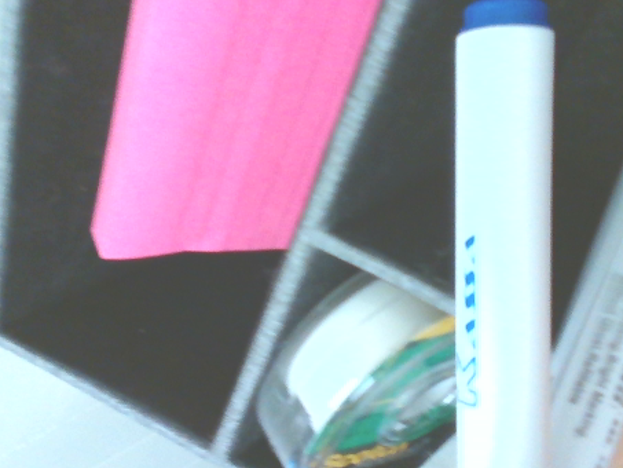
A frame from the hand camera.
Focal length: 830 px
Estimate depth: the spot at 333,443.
20.3 centimeters
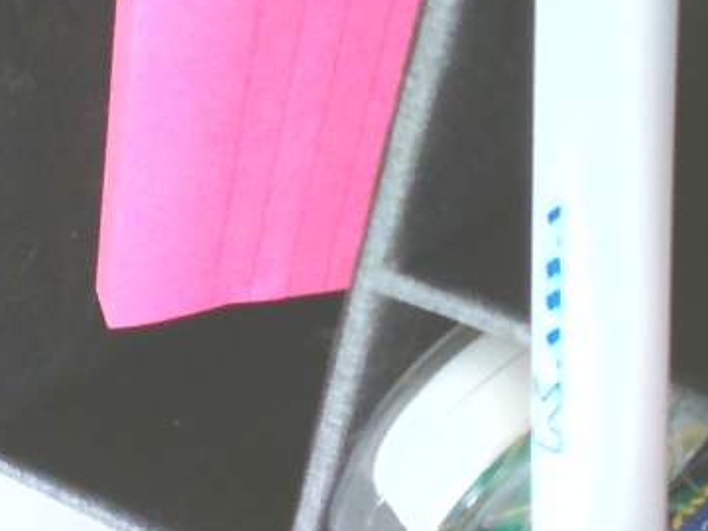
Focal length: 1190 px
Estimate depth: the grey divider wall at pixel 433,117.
15.4 centimeters
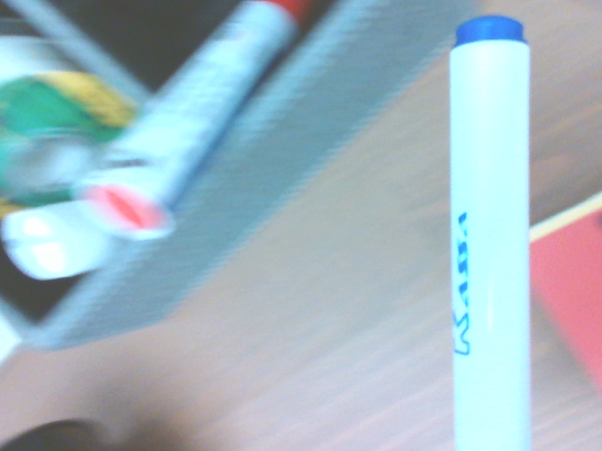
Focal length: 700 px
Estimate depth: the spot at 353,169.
23.9 centimeters
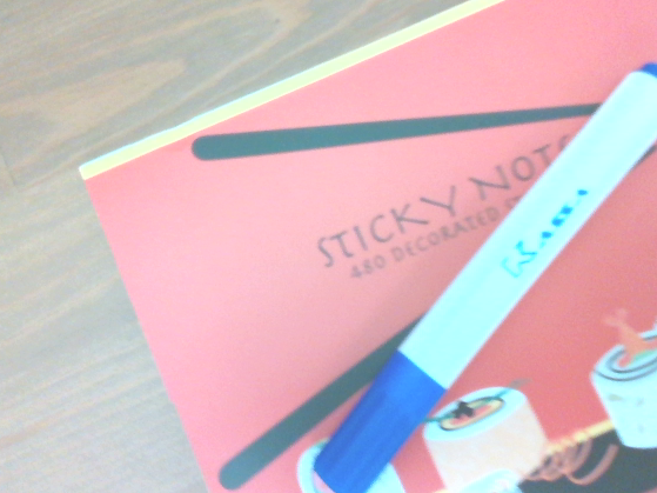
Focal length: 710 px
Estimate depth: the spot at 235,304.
19.0 centimeters
